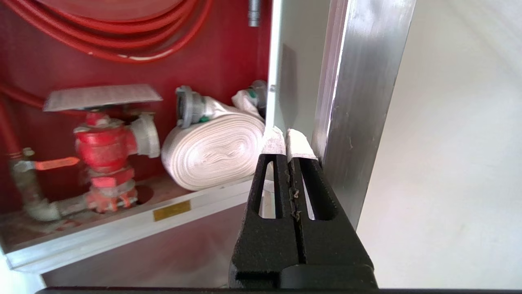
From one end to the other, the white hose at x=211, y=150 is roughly 29.2cm.
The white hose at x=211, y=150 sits 72.0cm from the camera.
